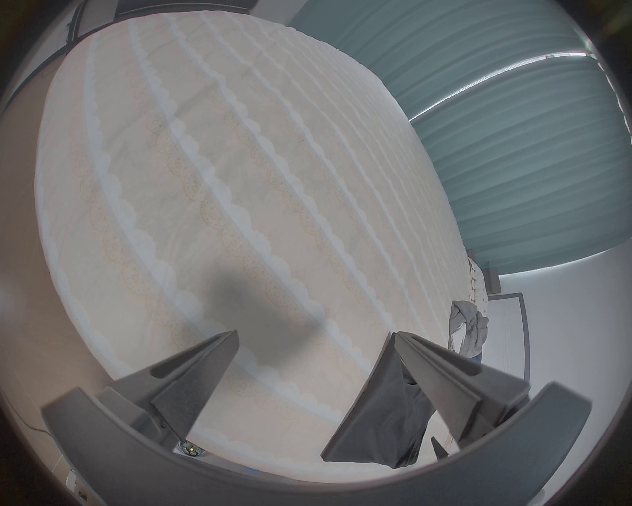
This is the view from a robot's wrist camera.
[request] For this image, determine the depth of the surface at (325, 188). (in cm) Round it. Say it as you would aloud.
[reply] Twenty-one centimetres.
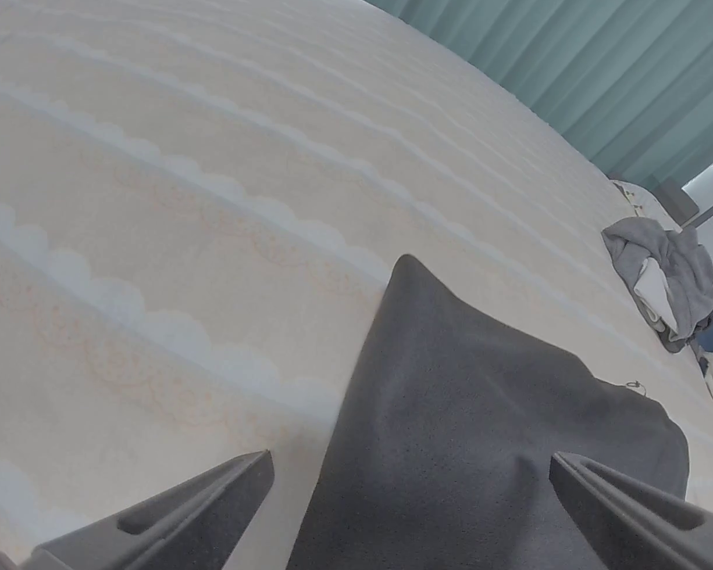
[request] For this image, determine the depth of the surface at (391, 122). (in cm) Round it. Say it as you would aloud.
[reply] Twenty-seven centimetres.
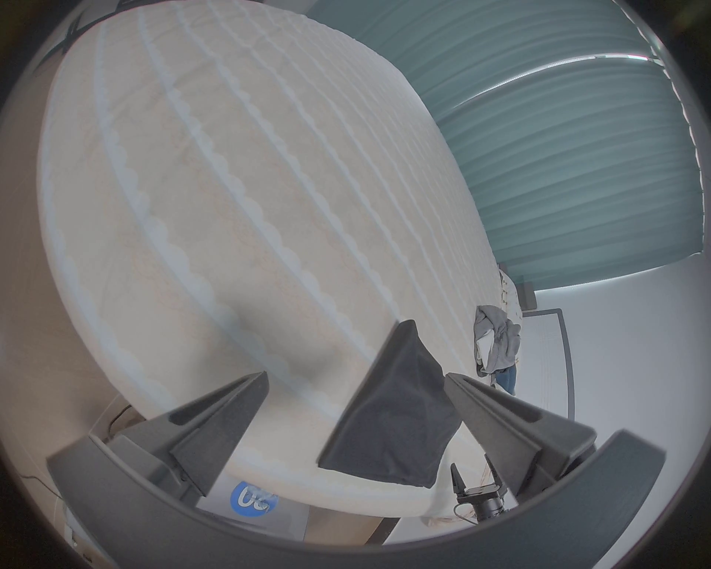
[request] For this image, determine the depth of the surface at (339, 303). (in cm) Round it. Say it as you would aloud.
[reply] Twenty centimetres.
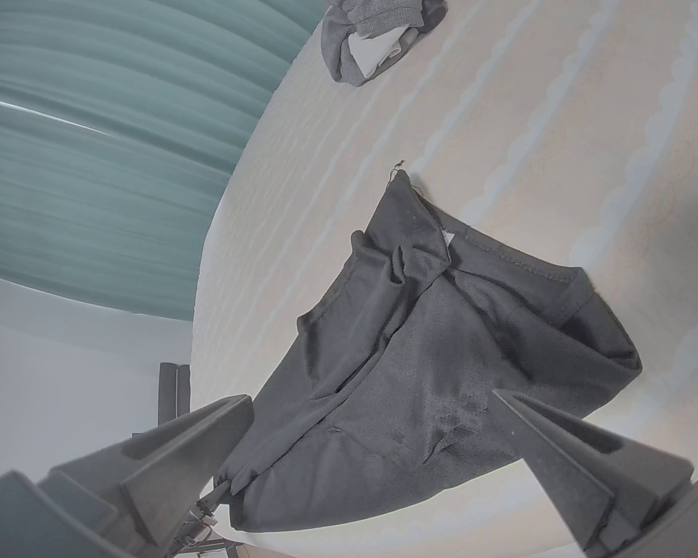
[request] For this image, determine the depth of the surface at (447, 392). (in cm) Round it. Say it as you would aloud.
[reply] Thirteen centimetres.
